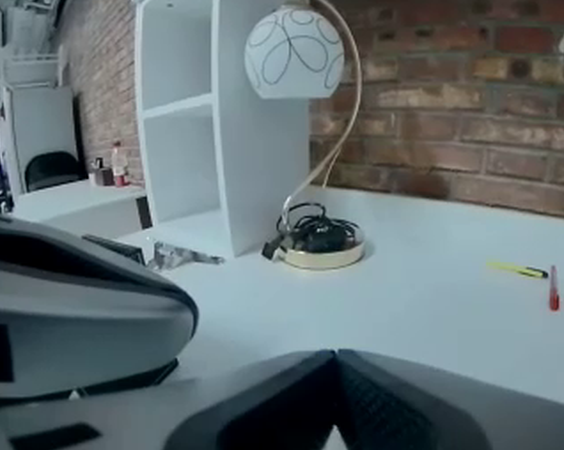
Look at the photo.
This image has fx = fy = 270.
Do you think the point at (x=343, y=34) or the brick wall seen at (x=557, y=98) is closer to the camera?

The brick wall seen at (x=557, y=98) is nearer.

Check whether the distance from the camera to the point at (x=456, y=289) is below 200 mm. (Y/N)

N.

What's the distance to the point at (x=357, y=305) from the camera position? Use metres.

I'd estimate 0.297 m.

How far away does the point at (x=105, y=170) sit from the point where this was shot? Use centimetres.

The depth is 145.9 cm.

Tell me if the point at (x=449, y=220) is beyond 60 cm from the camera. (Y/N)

N.

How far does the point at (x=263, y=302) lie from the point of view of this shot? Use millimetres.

The point at (x=263, y=302) sits about 325 mm away.

